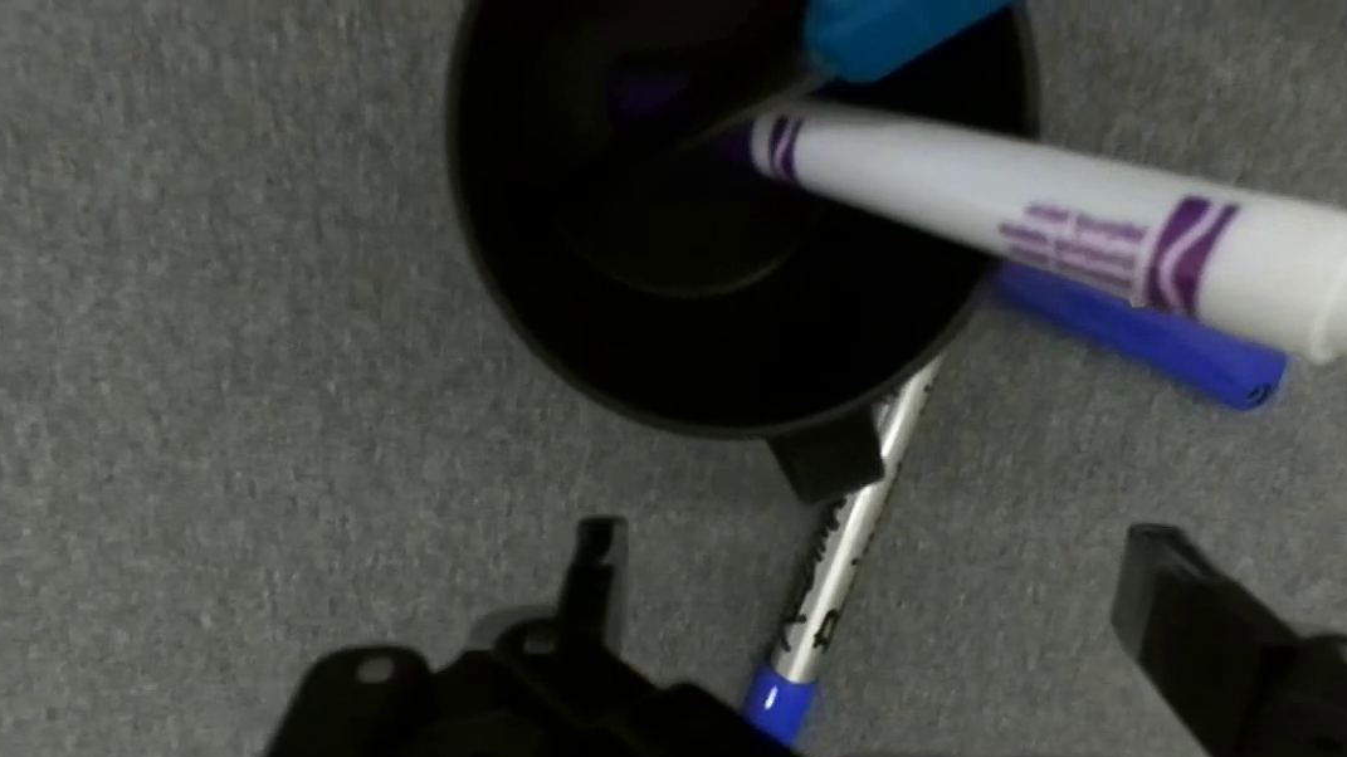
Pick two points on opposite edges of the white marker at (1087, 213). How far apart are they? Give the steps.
Physical size ≈ 1.4 cm
Edge pixels: (1073, 278), (1100, 159)
Size in pixels = √((1100 - 1073)² + (278 - 159)²) = 122 px
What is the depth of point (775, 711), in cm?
27.7
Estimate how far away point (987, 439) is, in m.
0.265
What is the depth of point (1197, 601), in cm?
13.7
